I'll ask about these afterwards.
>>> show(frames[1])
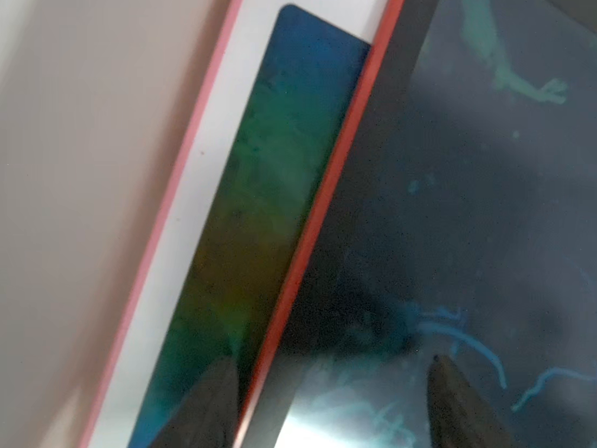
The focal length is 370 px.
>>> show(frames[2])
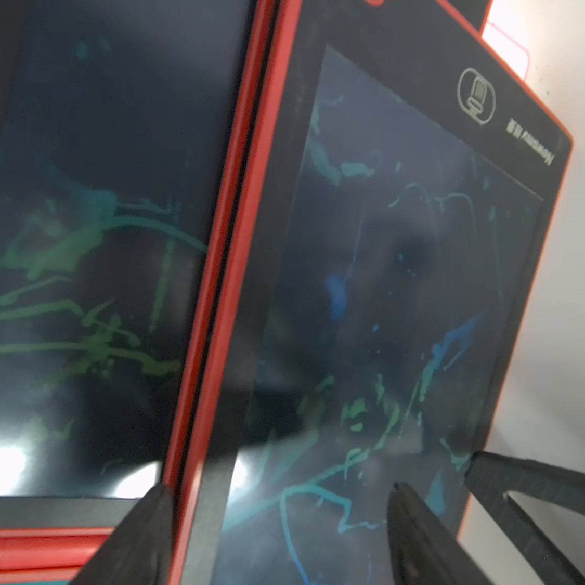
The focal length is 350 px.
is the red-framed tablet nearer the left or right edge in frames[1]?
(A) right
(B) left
(A)
